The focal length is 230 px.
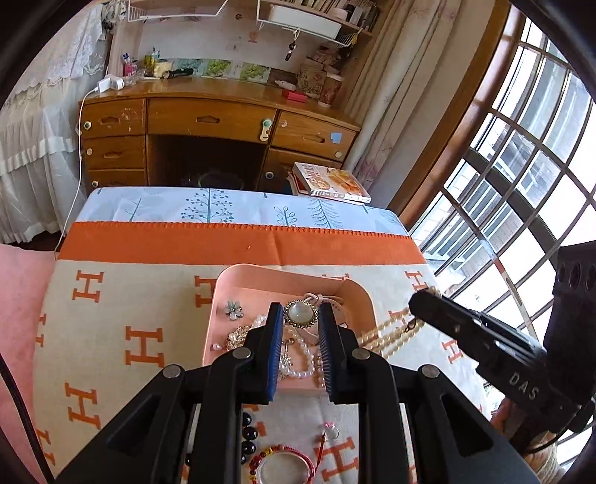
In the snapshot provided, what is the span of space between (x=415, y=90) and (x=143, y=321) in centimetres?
103.8

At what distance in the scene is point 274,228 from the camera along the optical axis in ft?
1.178

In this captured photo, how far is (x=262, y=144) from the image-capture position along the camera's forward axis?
869mm

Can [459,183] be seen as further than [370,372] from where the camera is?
Yes

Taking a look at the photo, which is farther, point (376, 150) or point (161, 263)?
point (376, 150)

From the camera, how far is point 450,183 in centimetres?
71.1

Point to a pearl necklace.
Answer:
(398, 342)

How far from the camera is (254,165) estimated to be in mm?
1035

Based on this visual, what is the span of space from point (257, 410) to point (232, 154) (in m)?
1.073

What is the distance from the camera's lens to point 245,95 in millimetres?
685

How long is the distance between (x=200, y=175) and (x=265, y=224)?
37.06 inches

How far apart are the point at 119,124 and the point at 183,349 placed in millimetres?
892

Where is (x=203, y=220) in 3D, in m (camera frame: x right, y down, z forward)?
(-0.142, -0.049, 0.328)

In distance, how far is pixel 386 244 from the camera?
1.406 ft

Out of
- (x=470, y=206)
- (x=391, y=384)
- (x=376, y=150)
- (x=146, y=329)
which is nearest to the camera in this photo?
(x=391, y=384)

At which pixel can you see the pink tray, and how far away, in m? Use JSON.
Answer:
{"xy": [358, 294], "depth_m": 0.272}

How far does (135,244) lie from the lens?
0.259 metres

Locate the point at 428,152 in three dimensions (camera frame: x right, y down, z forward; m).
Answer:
(0.483, -0.368, 0.678)

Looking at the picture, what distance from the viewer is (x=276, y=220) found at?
14.89 inches
